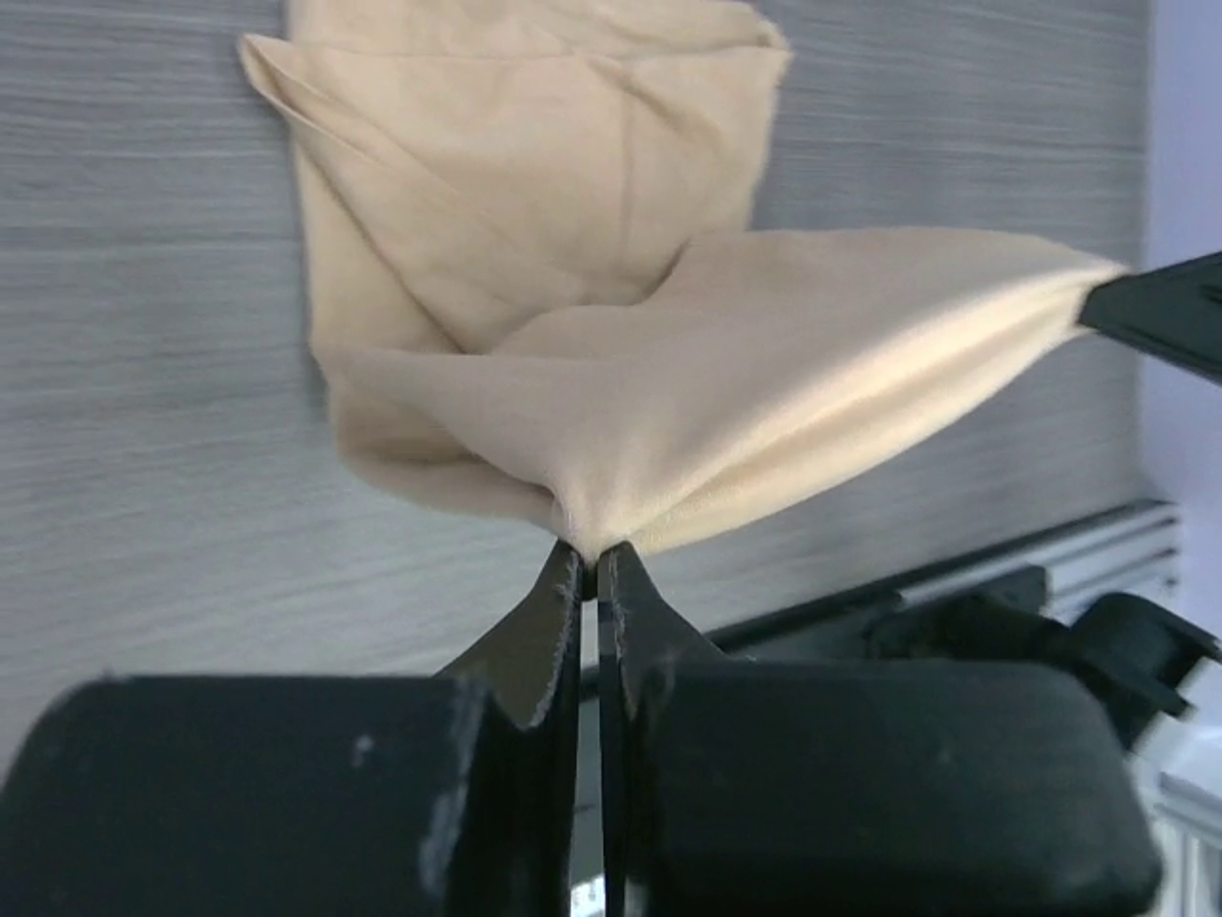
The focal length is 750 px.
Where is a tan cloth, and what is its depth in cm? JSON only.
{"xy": [545, 316], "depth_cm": 35.7}
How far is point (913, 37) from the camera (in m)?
0.479
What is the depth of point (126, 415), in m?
0.295
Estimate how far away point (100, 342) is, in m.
0.289
